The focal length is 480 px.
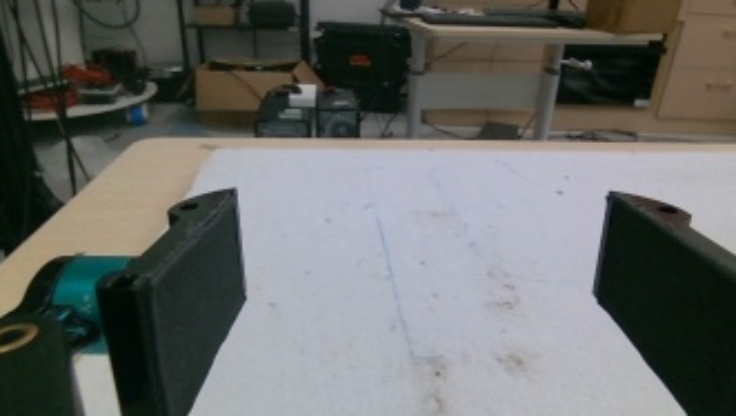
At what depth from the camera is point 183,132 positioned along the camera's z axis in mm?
2415

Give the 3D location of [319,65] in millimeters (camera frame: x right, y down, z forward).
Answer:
(-284, -828, 2792)

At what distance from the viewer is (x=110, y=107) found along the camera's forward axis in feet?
7.667

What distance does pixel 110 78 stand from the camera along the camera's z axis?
98.53 inches

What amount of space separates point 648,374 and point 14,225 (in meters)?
1.191

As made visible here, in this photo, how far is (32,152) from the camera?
104.9cm

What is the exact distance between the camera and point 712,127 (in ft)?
8.932

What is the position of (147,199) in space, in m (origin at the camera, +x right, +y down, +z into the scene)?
(-0.163, -0.007, 0.360)

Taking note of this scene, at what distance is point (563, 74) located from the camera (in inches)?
103.00

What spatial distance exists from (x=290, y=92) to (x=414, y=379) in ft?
5.264

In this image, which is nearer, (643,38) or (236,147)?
(236,147)

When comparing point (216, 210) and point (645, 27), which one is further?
point (645, 27)

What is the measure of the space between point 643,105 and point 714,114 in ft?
1.397

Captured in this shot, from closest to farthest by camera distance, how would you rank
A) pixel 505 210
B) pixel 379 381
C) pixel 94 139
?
pixel 379 381 < pixel 505 210 < pixel 94 139

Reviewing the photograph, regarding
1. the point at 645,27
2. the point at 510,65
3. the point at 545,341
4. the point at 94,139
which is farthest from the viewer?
the point at 510,65

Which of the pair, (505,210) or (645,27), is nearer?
(505,210)

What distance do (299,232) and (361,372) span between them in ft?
0.396

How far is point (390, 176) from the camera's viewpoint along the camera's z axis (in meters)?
0.384

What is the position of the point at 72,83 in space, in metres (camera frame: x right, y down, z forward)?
(-1.453, -0.613, 2.360)

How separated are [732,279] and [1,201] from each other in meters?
1.254

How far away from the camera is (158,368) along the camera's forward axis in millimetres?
69

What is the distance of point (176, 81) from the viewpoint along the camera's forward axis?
9.300 ft

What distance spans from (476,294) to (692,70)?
301.3 centimetres
